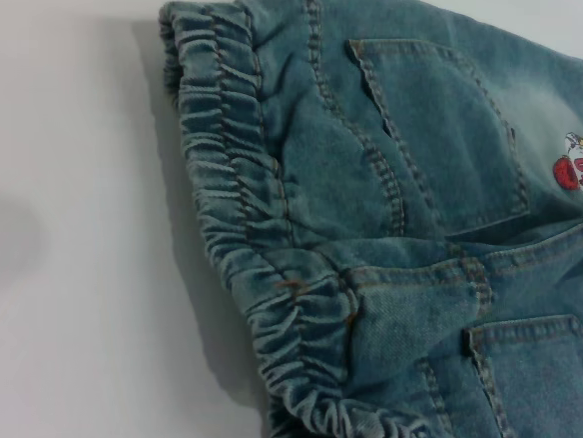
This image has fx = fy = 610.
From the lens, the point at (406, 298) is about 23 cm away.
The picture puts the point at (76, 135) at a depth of 22 cm.
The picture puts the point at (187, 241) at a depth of 23 cm.
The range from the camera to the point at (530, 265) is 28 cm.
